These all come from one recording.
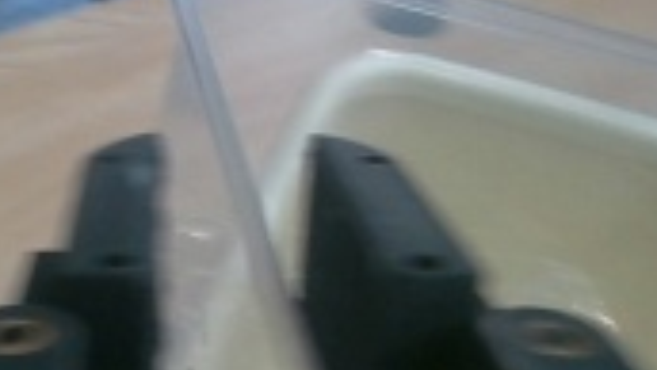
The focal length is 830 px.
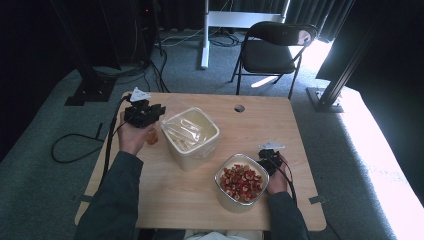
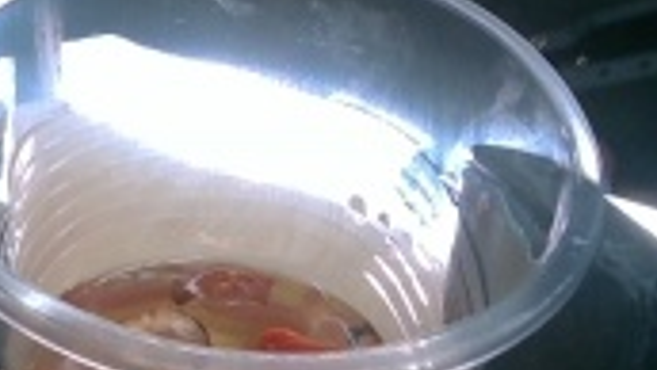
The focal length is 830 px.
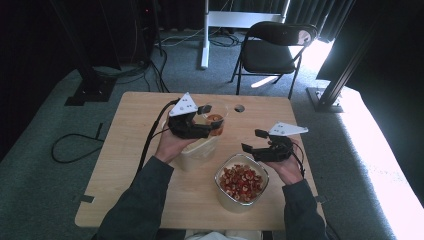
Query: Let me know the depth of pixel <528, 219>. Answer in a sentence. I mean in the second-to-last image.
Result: The distance between the lens and pixel <528, 219> is 93 millimetres.
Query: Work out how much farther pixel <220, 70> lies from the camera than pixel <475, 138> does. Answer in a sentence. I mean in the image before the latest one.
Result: The range offset of pixel <220, 70> beyond pixel <475, 138> is 22 millimetres.
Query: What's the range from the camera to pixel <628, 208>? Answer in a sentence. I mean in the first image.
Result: The camera sees pixel <628, 208> at a depth of 260 millimetres.
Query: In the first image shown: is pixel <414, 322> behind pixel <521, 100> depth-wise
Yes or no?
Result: No.
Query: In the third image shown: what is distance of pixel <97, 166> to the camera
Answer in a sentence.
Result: Seen from the camera, pixel <97, 166> lies at a depth of 123 millimetres.
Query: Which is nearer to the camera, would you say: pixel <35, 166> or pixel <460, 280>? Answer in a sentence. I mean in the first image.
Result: Weighing pixel <35, 166> against pixel <460, 280> for camera distance, the nearer is pixel <460, 280>.
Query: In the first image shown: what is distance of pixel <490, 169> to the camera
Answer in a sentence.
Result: Seen from the camera, pixel <490, 169> lies at a depth of 255 millimetres.
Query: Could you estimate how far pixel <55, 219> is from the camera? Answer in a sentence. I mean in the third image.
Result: The image puts pixel <55, 219> at a depth of 119 millimetres.
